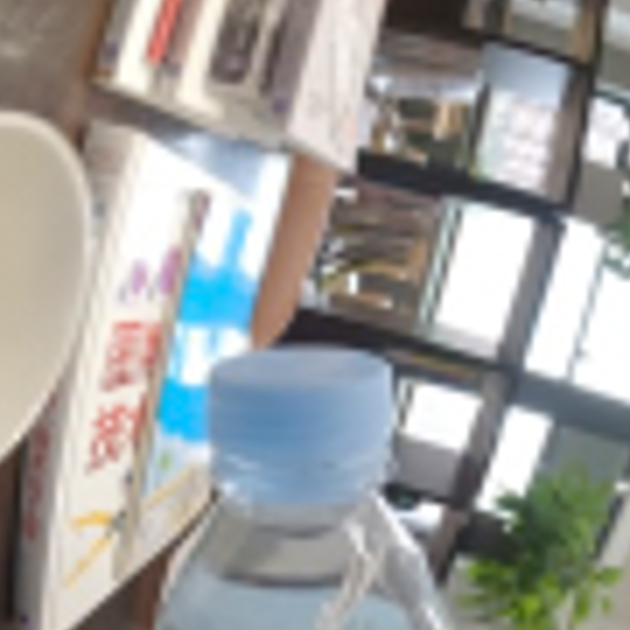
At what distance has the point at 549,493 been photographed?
5.453 feet

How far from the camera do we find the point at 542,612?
1.556 meters

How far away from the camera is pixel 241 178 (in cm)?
50.3

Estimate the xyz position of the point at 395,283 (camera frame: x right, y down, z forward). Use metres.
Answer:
(0.712, -0.290, 5.402)

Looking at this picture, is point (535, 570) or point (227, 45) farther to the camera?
point (535, 570)

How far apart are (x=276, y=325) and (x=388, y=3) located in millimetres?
1059

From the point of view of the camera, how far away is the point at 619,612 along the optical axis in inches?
206.27

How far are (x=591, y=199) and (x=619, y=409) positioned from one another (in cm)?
498.0

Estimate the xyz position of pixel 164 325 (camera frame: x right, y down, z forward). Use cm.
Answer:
(-8.7, 0.5, 35.0)

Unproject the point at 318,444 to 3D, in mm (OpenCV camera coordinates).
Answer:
(1, 18, 86)

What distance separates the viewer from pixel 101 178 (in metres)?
0.266

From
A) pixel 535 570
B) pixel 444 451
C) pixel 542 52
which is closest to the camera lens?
pixel 542 52

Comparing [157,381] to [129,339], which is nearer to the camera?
[129,339]

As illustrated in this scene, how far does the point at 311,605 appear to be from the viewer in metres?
0.086

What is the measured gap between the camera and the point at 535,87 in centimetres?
156.4

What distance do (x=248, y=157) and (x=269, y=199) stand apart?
0.085m

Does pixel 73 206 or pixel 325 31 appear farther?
pixel 325 31

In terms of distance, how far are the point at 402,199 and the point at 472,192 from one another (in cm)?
18.3

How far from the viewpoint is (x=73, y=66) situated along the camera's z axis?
0.801 ft

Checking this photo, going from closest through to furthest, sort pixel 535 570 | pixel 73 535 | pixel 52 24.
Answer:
pixel 52 24 → pixel 73 535 → pixel 535 570

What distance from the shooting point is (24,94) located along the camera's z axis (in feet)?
0.721

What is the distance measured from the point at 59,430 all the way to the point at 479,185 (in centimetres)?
122.9

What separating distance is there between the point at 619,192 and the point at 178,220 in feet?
4.613
